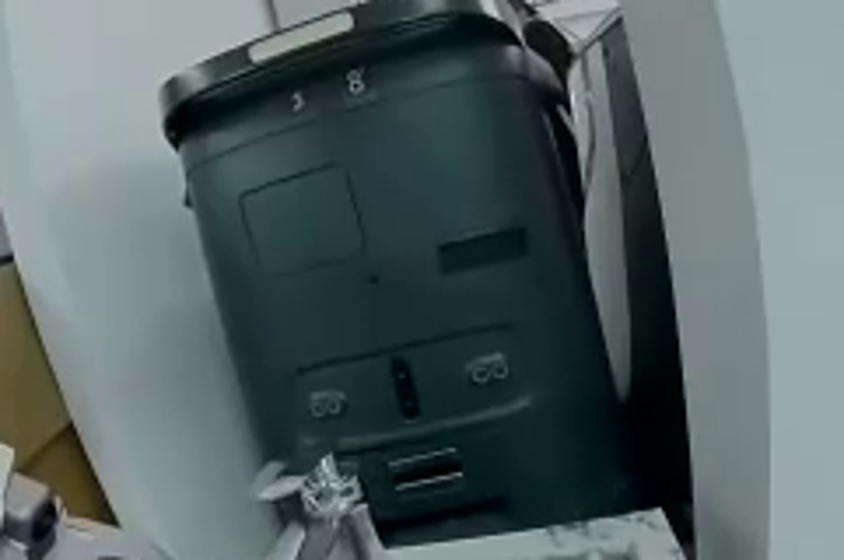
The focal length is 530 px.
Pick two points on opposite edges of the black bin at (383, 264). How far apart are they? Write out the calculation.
Real size ≈ 53.0 cm
Edges: (226, 332), (583, 230)
Size in the image = √((583 − 226)² + (332 − 230)²) = 371 px
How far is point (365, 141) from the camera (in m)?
0.634
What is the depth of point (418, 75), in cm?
61.3
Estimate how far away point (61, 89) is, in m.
0.660
